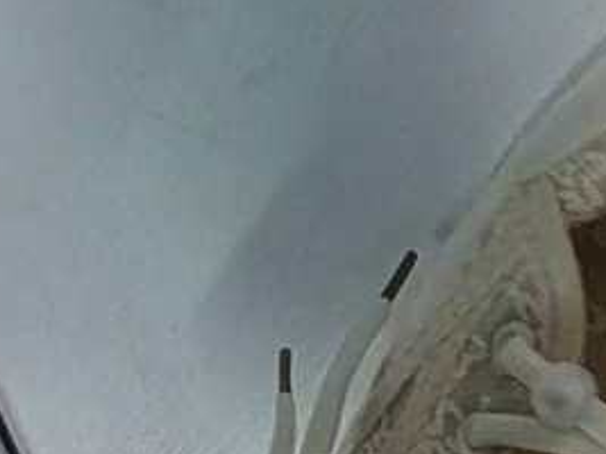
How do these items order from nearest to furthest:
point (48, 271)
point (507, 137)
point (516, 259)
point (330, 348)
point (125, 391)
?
point (516, 259) → point (507, 137) → point (330, 348) → point (125, 391) → point (48, 271)

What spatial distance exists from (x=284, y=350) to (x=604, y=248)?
0.127 meters

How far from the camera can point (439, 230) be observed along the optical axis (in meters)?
0.190

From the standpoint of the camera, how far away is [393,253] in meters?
0.199

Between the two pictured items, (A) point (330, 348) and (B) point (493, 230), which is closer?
(B) point (493, 230)

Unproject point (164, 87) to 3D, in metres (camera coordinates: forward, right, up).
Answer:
(0.256, -0.046, 0.046)

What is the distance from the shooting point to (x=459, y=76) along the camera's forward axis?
18.4 centimetres

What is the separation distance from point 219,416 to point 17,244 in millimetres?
136

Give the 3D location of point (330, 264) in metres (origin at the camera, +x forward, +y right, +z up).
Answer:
(0.214, 0.007, -0.010)

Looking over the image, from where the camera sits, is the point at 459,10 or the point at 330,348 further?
the point at 330,348

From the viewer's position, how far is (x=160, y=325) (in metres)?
0.263

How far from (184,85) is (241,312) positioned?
75 millimetres

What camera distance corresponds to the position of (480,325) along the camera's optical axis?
125mm

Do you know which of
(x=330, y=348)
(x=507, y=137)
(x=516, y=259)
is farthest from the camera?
(x=330, y=348)

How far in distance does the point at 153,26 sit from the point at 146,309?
9.7 centimetres

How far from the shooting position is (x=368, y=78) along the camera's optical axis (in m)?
0.202

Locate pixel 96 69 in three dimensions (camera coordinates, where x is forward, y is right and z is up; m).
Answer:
(0.282, -0.078, 0.057)

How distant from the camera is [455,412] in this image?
0.409 ft

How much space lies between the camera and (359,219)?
0.677 ft

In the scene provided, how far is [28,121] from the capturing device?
317 mm

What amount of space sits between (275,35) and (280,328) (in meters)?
0.085

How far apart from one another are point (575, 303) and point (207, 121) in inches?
6.03
